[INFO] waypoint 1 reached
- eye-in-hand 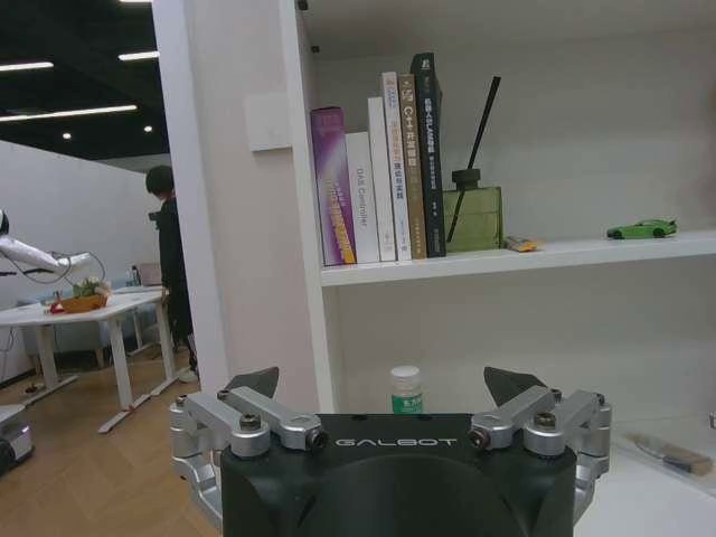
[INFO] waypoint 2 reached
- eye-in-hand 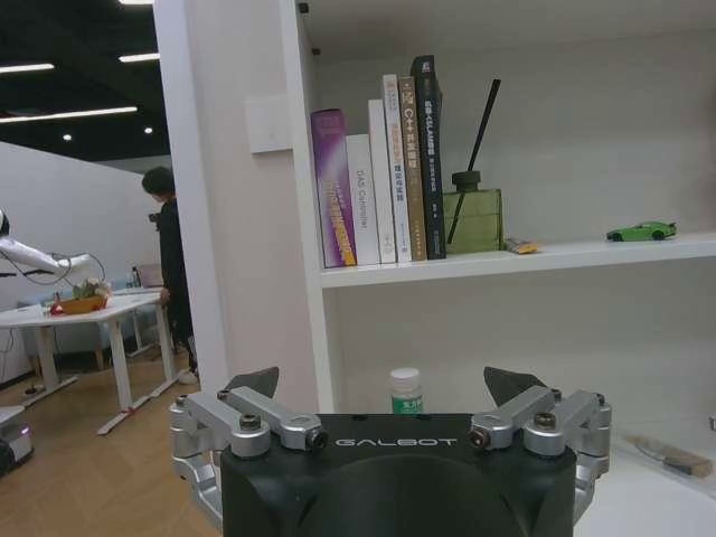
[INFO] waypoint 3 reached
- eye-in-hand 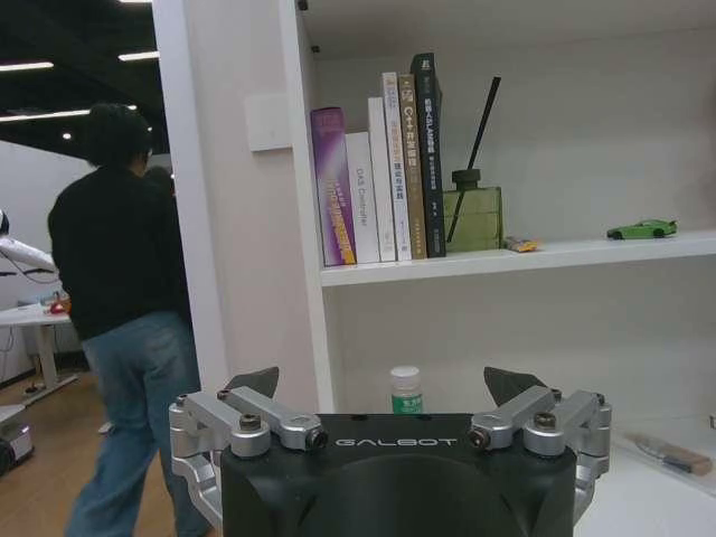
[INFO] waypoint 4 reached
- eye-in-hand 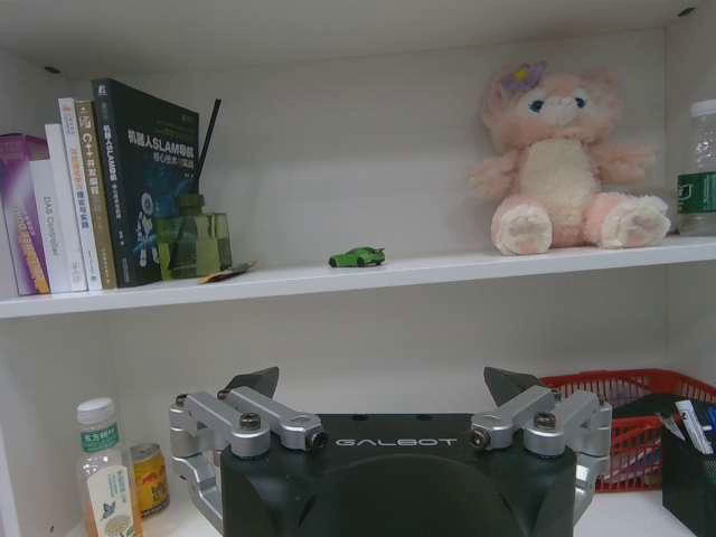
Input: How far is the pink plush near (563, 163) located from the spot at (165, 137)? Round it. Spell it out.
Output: fifty-six centimetres
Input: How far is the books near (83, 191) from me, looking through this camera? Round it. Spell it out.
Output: fifty-four centimetres
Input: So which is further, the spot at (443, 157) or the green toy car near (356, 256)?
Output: the spot at (443, 157)
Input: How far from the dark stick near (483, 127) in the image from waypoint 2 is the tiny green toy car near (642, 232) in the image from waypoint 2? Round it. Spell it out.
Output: twenty-six centimetres
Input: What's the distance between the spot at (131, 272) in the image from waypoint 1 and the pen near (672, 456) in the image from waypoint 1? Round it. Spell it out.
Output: four hundred eighty-six centimetres
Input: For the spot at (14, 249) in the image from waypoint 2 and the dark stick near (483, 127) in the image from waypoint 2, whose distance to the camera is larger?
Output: the spot at (14, 249) in the image from waypoint 2
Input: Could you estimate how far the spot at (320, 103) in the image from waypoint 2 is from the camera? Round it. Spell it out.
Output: seventy-three centimetres
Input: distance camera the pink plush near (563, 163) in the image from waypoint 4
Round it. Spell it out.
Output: sixty centimetres
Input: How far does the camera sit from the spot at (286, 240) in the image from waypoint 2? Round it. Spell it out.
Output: seventy-seven centimetres
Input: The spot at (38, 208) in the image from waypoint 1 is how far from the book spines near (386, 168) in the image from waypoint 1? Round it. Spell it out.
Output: four hundred seventy-nine centimetres
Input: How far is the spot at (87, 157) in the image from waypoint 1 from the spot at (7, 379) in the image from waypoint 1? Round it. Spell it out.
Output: three hundred twenty-six centimetres
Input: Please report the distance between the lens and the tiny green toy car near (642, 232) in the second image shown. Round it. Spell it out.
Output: fifty-nine centimetres
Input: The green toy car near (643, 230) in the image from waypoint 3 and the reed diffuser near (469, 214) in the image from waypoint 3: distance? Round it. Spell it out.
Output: twenty-three centimetres
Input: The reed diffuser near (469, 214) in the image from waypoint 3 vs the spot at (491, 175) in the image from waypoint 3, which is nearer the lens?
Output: the reed diffuser near (469, 214) in the image from waypoint 3
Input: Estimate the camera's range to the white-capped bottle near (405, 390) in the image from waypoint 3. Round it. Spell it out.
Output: fifty-six centimetres
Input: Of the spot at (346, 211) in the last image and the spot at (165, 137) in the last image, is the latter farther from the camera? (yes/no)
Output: no
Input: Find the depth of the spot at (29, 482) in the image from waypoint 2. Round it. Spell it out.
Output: two hundred twenty-three centimetres
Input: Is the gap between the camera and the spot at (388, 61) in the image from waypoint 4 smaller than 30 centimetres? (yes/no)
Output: no
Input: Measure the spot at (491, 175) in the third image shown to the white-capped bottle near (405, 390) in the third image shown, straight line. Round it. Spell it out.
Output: forty centimetres
